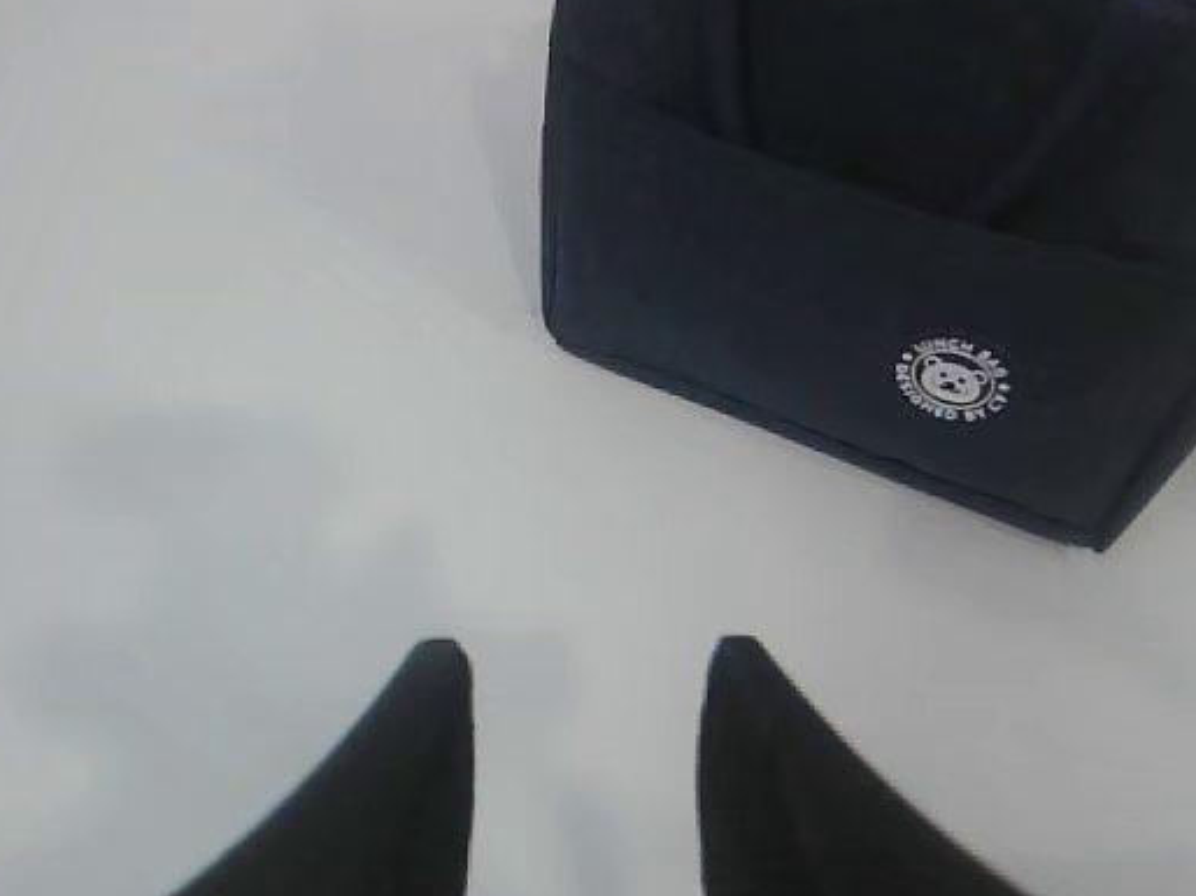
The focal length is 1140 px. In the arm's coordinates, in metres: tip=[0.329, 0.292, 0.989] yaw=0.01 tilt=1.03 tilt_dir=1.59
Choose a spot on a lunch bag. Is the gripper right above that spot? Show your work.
Lunch bag: pixel (936, 201)
Where the gripper would land: below the picture
Gap right in the picture ≈ 0.092 m
Gap up in the picture ≈ 0.178 m
Picture right, in the arm's axes = (cos(yaw), sin(yaw)) = (cos(0.01), sin(0.01)) = (1.000, 0.010)
Picture up, in the arm's axes = (-sin(yaw), cos(yaw)) = (-0.010, 1.000)
Move = gap right × picture right + gap up × picture up = 0.092 × (1.000, 0.010) + 0.178 × (-0.010, 1.000) = (0.090, 0.179) m
Target = tip + move = (0.329, 0.292) + (0.090, 0.179) = (0.419, 0.471) m
Distance to move = √(0.090² + 0.179²) = 0.200 m
Lined up (within 0.02 m)? 0.200 ≥ 0.02, so no
